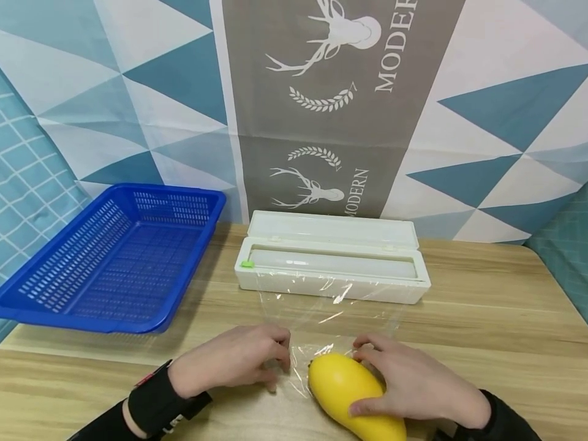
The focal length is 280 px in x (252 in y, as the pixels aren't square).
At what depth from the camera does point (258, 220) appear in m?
0.59

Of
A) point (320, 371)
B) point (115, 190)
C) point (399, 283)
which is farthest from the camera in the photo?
point (115, 190)

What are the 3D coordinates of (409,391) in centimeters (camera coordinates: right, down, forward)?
(13.3, 21.9, 32.7)

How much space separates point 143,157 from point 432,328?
666 mm

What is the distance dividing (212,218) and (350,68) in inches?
14.44

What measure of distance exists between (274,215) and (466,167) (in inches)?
14.59

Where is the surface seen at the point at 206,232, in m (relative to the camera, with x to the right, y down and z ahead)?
(-0.164, 0.025, 0.532)

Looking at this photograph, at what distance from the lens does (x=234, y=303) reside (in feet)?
1.75

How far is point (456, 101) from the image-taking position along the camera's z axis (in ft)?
1.39

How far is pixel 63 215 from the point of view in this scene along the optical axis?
23.53 inches

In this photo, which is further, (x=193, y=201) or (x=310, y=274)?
(x=193, y=201)

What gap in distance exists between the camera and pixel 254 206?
646mm

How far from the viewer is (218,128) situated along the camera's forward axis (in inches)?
19.83

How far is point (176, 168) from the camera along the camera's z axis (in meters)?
0.59

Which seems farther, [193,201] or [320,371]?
[193,201]

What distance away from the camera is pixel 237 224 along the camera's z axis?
0.70 metres

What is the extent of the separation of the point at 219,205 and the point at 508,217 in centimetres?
60.5

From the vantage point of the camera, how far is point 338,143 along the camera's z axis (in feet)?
1.63

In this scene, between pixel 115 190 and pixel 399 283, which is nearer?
pixel 399 283

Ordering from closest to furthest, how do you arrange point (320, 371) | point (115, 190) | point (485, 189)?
point (320, 371)
point (485, 189)
point (115, 190)

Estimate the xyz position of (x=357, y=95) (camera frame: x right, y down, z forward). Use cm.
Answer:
(9.6, -21.1, 43.3)

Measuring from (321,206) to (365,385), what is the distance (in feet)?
1.21

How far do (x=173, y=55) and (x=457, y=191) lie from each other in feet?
1.83
